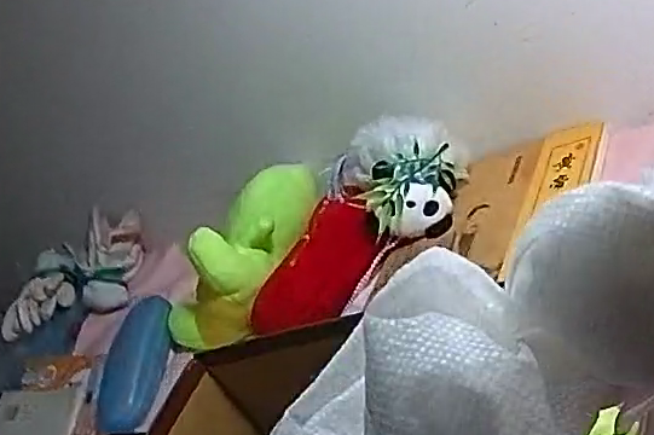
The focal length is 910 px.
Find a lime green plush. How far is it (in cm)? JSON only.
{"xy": [267, 214], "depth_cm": 80.5}
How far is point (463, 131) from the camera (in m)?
0.789
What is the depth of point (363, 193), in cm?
77.2
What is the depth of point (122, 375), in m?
0.784
